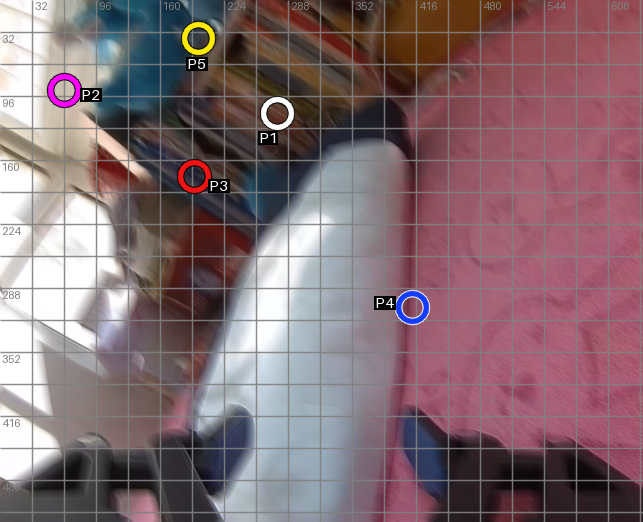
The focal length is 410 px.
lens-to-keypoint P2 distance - 78 cm
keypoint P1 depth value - 55 cm
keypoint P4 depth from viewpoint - 22 cm
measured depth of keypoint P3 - 62 cm
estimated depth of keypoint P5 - 49 cm
